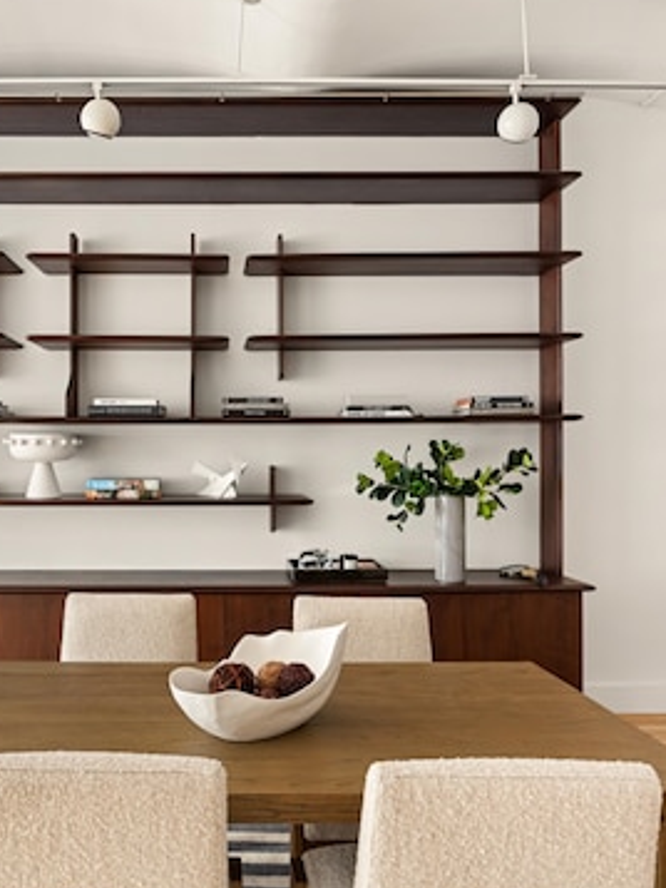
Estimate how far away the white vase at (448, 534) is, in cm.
433.8
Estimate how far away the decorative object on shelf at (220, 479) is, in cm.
473.2
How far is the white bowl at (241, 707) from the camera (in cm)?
194.3
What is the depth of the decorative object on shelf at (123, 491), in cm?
461.1
